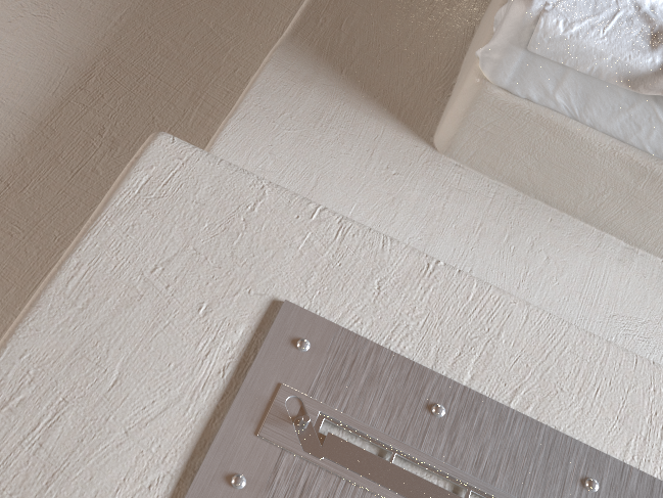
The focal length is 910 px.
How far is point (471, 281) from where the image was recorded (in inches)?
50.3

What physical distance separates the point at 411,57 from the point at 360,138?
0.91 ft

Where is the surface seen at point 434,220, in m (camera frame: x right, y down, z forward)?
(0.20, -0.06, 1.79)

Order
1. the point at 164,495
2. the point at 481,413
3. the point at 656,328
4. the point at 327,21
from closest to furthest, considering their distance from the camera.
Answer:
the point at 164,495 → the point at 481,413 → the point at 656,328 → the point at 327,21

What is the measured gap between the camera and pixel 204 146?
6.60ft

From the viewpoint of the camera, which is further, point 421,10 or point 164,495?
point 421,10

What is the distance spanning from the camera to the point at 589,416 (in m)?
1.21

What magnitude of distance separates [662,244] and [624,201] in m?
0.13

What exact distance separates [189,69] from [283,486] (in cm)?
130

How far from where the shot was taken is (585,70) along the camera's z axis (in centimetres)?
157

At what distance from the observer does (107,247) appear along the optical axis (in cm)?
117

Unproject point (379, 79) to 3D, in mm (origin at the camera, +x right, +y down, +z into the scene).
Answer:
(104, -367, 1952)

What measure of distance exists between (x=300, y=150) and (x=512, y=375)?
0.75 metres

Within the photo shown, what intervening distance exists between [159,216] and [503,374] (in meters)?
0.50

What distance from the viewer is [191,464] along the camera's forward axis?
1056 mm

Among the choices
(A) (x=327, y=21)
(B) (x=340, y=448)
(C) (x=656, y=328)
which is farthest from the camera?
(A) (x=327, y=21)

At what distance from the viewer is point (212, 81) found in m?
2.12

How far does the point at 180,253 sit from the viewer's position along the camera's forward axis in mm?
1194

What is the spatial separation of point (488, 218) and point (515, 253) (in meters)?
0.09

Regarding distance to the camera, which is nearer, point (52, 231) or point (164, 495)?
point (164, 495)

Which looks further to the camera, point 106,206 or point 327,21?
point 327,21

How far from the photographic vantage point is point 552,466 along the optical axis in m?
1.15

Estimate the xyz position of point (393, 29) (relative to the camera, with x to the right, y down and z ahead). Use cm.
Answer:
(14, -50, 204)
